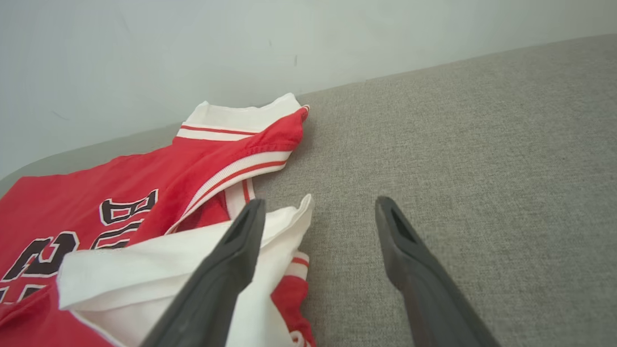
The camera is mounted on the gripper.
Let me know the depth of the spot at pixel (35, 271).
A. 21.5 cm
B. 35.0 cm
A

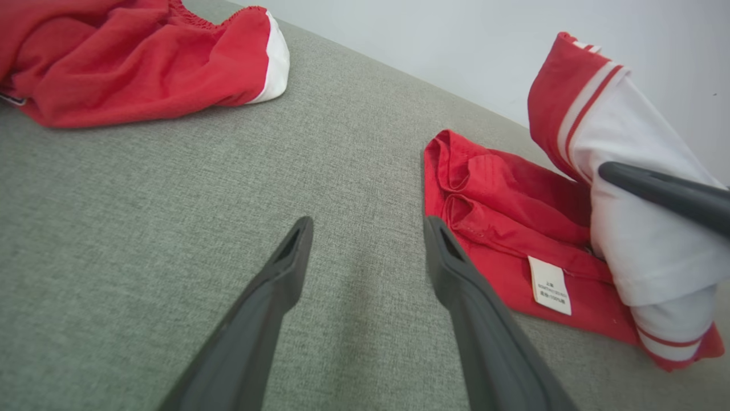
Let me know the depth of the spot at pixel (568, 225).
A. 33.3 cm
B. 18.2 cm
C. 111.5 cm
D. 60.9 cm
B

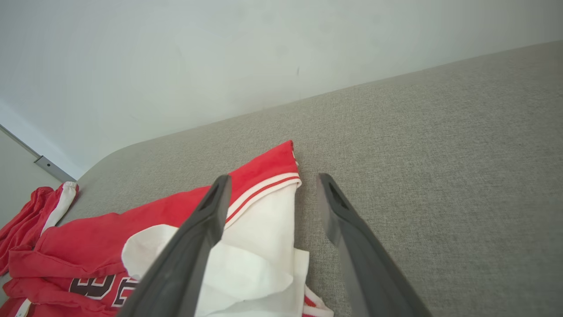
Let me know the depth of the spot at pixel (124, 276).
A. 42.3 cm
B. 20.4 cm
B

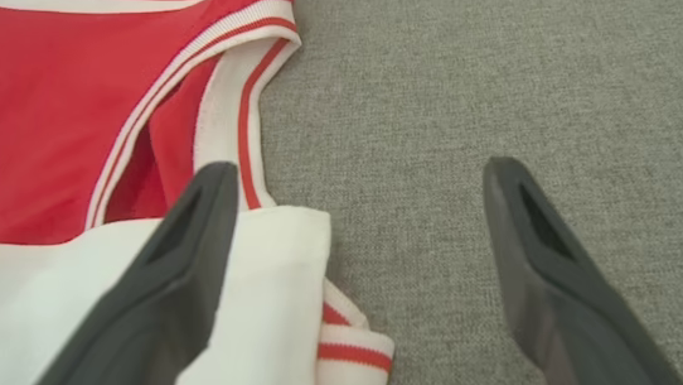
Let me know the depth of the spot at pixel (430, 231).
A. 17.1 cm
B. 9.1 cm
A

